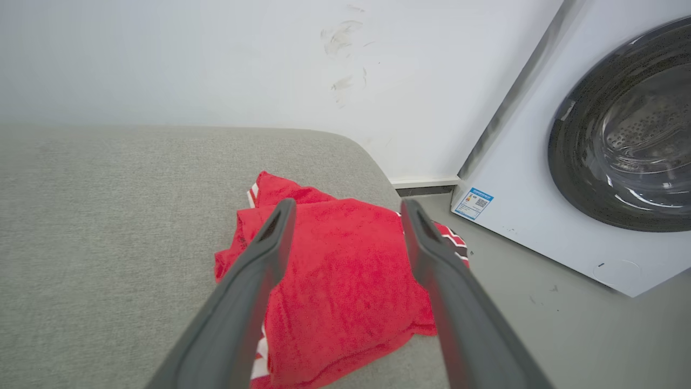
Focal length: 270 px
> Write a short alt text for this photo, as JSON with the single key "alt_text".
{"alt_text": "A gripper reaching over a crumpled red cloth on a grey surface, with a white front-loading machine nearby"}
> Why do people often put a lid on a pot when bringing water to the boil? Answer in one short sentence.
A lid keeps heat and steam in, so the water boils sooner.
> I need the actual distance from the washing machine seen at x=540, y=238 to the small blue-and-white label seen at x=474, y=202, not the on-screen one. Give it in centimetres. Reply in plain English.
Going straight from the washing machine seen at x=540, y=238 to the small blue-and-white label seen at x=474, y=202 covers 21.9cm.
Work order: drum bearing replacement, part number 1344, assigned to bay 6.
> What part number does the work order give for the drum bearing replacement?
Part number 1344
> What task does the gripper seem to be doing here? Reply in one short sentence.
It seems to be reaching to pick up a piece of red fabric, perhaps for laundry.
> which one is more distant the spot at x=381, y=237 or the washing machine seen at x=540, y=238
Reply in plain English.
Between the spot at x=381, y=237 and the washing machine seen at x=540, y=238, the more distant from the lens is the washing machine seen at x=540, y=238.
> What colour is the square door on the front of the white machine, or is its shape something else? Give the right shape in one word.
Round
